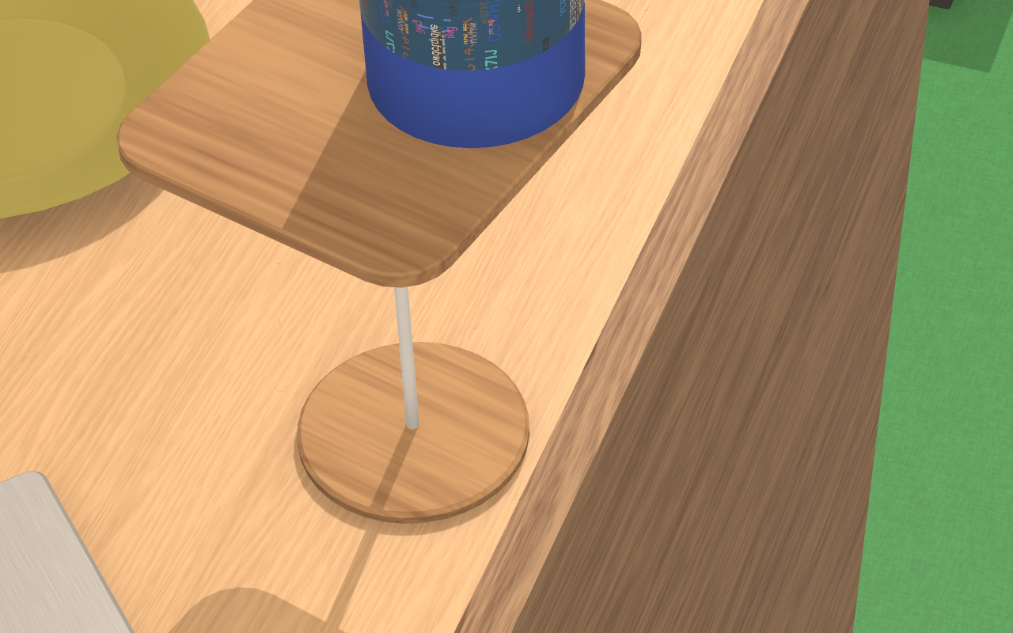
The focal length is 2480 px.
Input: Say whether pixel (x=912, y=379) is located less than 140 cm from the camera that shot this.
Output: No
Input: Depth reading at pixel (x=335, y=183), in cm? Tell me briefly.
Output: 95.8 cm or so.
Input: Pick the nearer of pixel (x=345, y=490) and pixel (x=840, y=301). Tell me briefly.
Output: Going with pixel (x=345, y=490).
